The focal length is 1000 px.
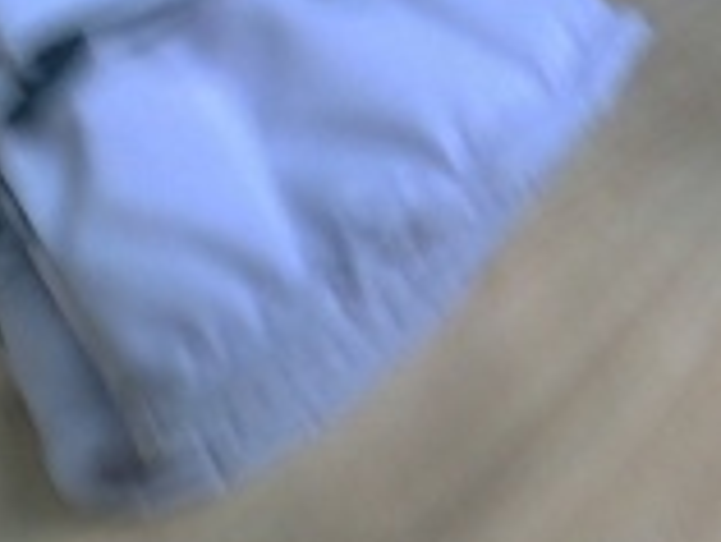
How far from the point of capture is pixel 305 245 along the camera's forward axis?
133 mm

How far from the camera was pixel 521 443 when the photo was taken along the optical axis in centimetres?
20.0

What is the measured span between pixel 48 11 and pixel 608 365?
0.138 metres

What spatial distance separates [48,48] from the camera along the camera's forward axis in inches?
5.36

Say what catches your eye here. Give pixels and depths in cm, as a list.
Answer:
- cuff (305,227): 13.4 cm

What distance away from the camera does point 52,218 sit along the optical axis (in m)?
0.132

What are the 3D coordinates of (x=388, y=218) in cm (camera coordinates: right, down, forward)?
(0.3, -0.7, 13.5)

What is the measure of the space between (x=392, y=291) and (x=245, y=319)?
0.022 m

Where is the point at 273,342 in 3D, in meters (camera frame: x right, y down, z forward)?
(-0.012, 0.009, 0.132)

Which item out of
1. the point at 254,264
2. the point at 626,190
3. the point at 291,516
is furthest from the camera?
the point at 626,190

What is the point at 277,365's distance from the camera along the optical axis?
134 millimetres

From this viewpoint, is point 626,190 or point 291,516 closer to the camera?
point 291,516

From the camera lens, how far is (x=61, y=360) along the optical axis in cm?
14.1

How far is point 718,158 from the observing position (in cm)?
27.2

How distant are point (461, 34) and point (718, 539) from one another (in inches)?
4.42

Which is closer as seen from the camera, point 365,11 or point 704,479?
point 365,11

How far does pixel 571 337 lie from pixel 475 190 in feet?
0.290

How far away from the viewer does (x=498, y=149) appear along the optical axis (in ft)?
0.468
